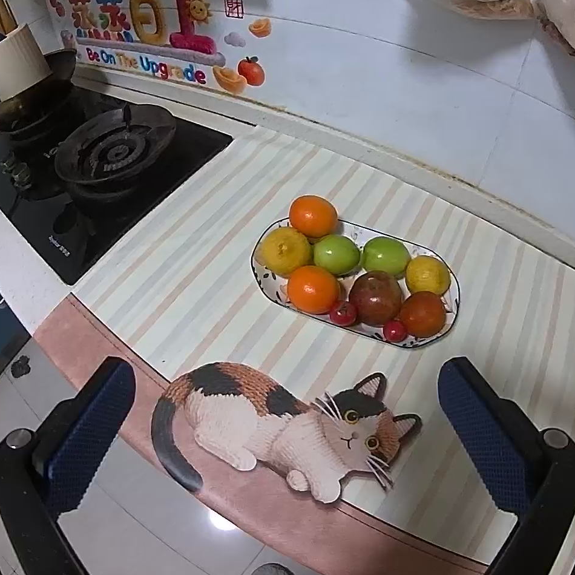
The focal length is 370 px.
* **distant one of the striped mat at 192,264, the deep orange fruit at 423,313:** striped mat
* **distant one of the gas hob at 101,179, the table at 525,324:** gas hob
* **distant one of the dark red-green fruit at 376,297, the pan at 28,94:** pan
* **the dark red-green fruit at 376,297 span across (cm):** 5.8
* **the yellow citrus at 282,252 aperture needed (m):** 0.059
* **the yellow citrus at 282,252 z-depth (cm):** 44.3
